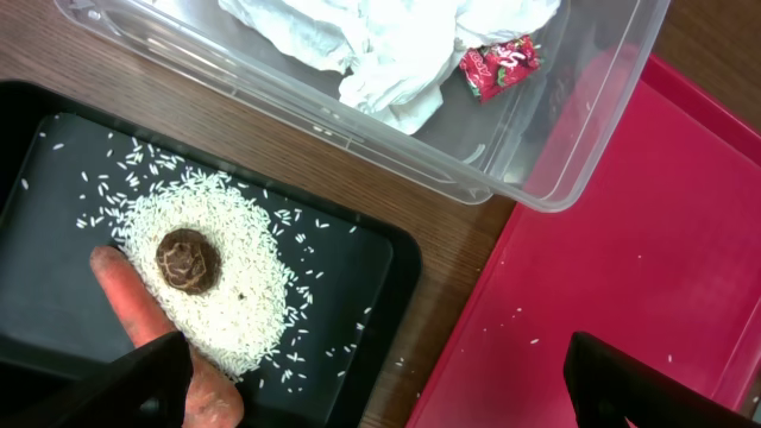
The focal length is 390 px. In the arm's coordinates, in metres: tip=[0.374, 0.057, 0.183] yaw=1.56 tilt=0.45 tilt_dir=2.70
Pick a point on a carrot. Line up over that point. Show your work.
Carrot: at (212, 400)
Where the gripper would land: (327, 247)
Error right in the image ≈ -0.075 m
Error up in the image ≈ -0.094 m
Image right, in the arm's axes = (cos(yaw), sin(yaw)) = (cos(1.56), sin(1.56)) = (0.011, 1.000)
Image up, in the arm's axes = (-sin(yaw), cos(yaw)) = (-1.000, 0.011)
Move = error right × image right + error up × image up = -0.075 × (0.011, 1.000) + (-0.094) × (-1.000, 0.011) = (0.093, -0.076) m
New position = tip + move = (0.374, 0.057) + (0.093, -0.076) = (0.467, -0.019) m
Length of the move = √(0.093² + (-0.076)²) = 0.120 m
Lined up already (within 0.02 m)? 0.120 ≥ 0.02, so no
